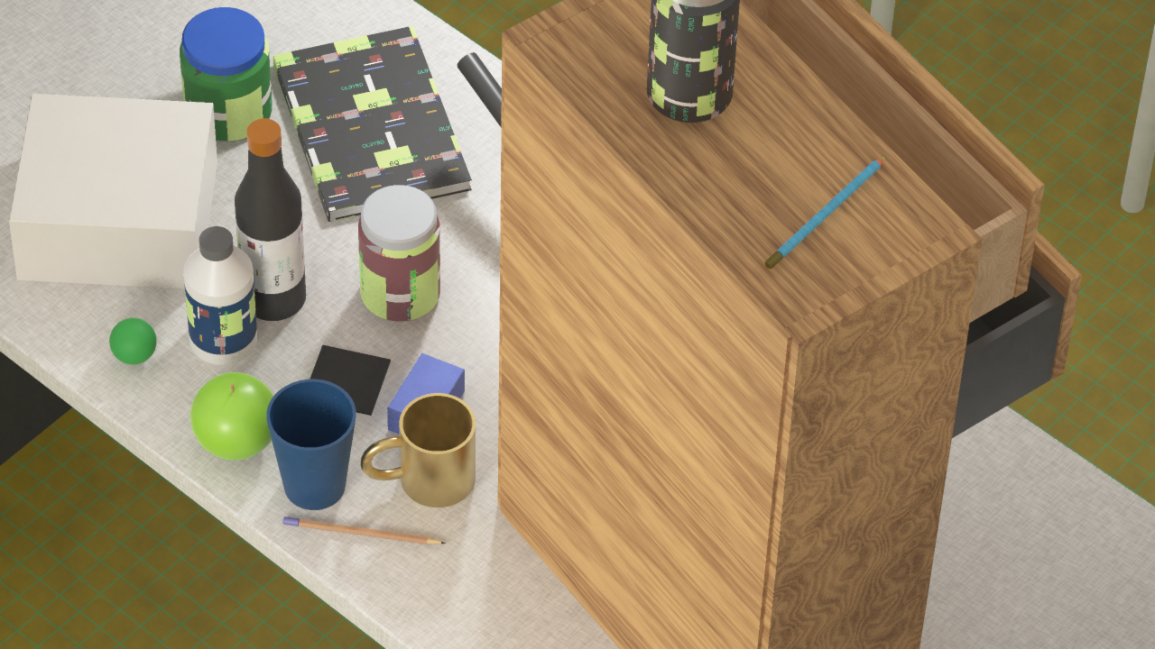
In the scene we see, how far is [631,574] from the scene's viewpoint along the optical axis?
11.408ft

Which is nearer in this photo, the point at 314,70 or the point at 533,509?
the point at 533,509

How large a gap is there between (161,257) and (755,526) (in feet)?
2.624

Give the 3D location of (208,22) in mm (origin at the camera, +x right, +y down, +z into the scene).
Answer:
(-346, -283, 3879)

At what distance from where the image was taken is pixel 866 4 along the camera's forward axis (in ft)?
16.664

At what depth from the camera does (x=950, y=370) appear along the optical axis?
3.183 metres

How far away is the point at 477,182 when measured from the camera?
3.905 metres

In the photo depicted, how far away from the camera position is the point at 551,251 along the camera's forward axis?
329.7 centimetres

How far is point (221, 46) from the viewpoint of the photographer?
12.667 feet

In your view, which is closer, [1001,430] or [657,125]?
[657,125]

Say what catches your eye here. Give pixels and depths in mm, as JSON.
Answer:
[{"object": "mug", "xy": [431, 451], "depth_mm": 3609}]

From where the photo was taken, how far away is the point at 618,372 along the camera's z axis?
3.299 meters

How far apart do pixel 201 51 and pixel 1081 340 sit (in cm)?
132.5

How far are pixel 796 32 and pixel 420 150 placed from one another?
68.4 cm

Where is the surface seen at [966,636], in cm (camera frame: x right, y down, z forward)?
(33.8, 27.2, 359.5)

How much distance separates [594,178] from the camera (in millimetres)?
3163

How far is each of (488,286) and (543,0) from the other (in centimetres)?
129.8

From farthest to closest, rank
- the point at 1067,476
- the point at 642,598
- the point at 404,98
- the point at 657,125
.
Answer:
the point at 404,98
the point at 1067,476
the point at 642,598
the point at 657,125
